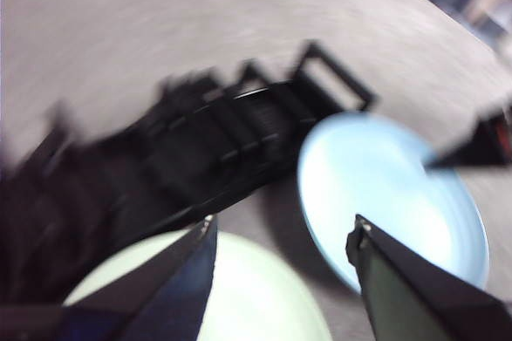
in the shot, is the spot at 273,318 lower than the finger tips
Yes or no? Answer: Yes.
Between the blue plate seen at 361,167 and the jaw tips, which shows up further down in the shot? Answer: The jaw tips are further down in the shot.
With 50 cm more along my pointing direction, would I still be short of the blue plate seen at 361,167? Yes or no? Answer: No
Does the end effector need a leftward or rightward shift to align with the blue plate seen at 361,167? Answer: That's right.
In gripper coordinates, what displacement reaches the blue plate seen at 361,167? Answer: Move 8.5 cm to the right, 10.4 cm down and 29.4 cm forward.
